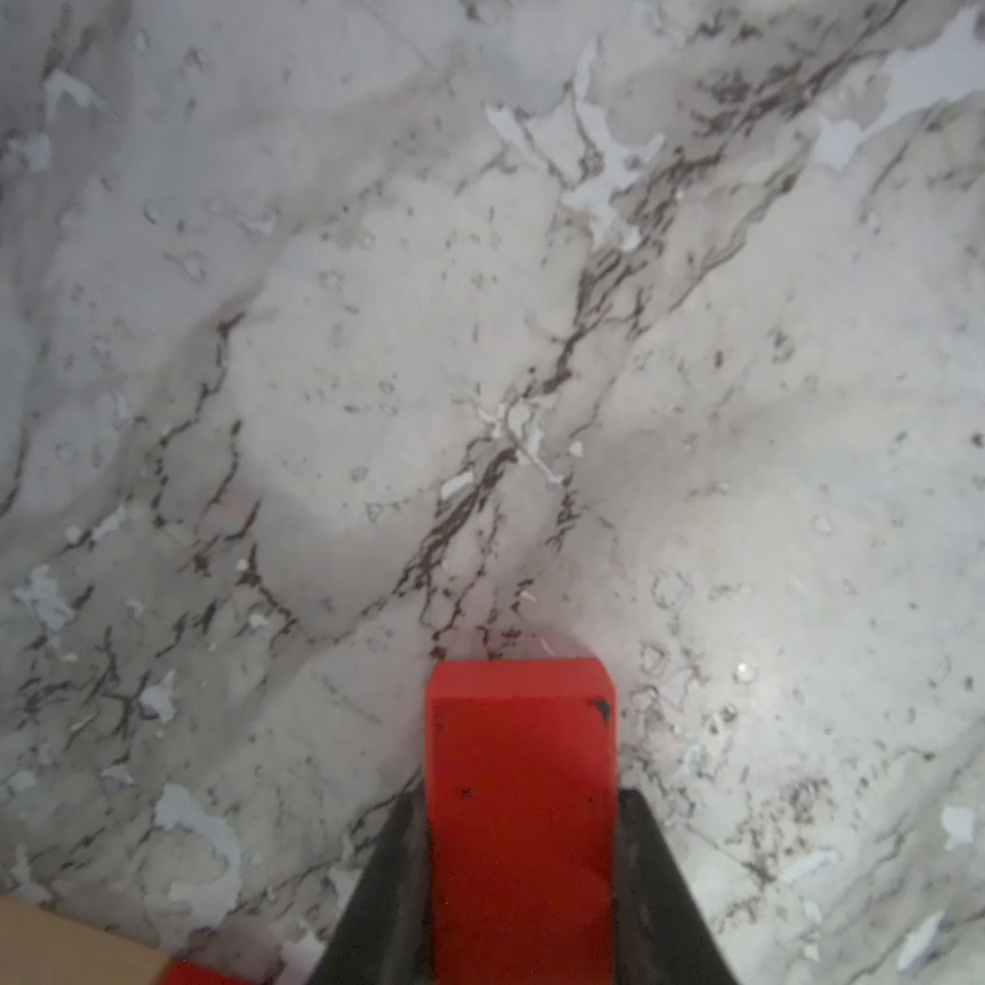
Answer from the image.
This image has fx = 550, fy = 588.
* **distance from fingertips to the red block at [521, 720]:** 2.6 cm
